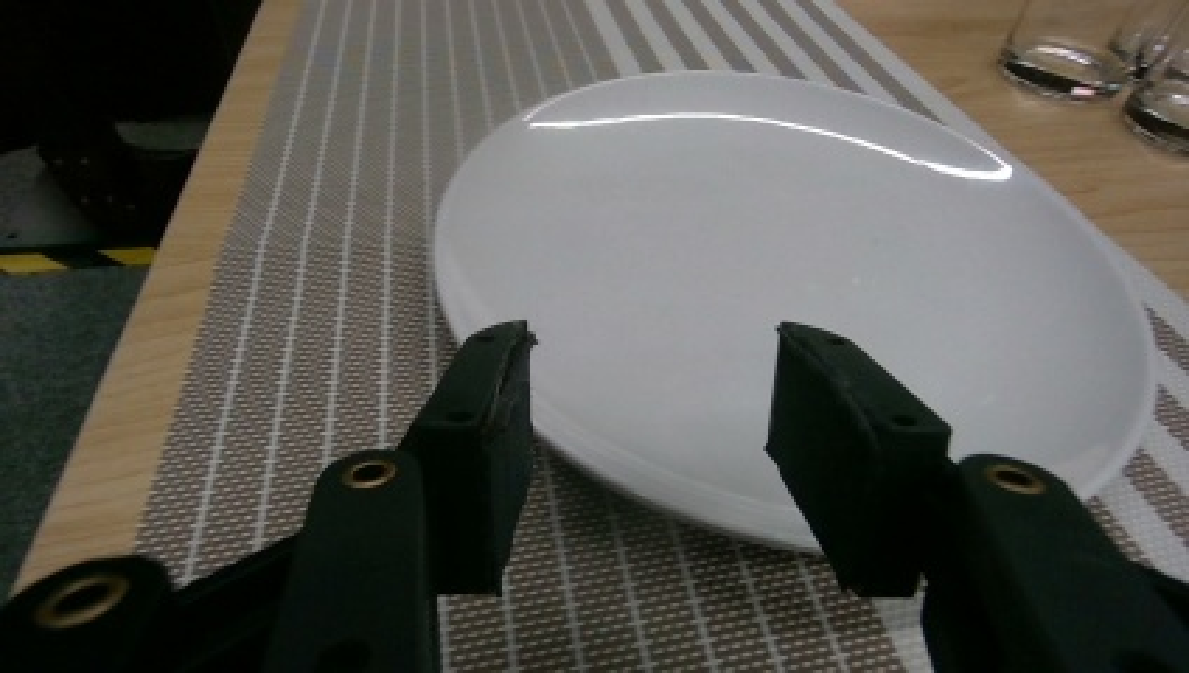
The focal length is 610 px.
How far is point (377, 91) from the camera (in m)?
0.26
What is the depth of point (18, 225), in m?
1.08
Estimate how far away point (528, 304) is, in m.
0.17
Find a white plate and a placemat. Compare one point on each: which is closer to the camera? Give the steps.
White plate: pixel (696, 206), depth ~ 21.1 cm
Placemat: pixel (637, 595), depth ~ 12.8 cm
Comparison: 12.8 < 21.1
Answer: placemat
